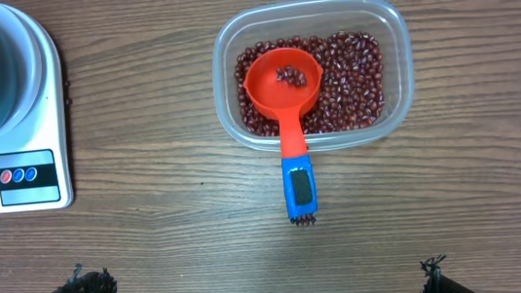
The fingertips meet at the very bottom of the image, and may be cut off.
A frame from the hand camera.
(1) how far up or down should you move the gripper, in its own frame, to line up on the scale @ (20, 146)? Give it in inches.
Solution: down 1.5
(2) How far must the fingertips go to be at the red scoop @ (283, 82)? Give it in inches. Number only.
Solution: 9.3
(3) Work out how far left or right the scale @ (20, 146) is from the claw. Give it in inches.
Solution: left 10.3
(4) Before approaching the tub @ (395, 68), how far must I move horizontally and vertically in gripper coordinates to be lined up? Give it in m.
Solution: right 0.102 / up 0.042
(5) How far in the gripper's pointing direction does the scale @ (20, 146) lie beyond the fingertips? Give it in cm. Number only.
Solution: 23.4
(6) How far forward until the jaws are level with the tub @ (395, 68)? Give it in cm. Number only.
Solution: 20.1
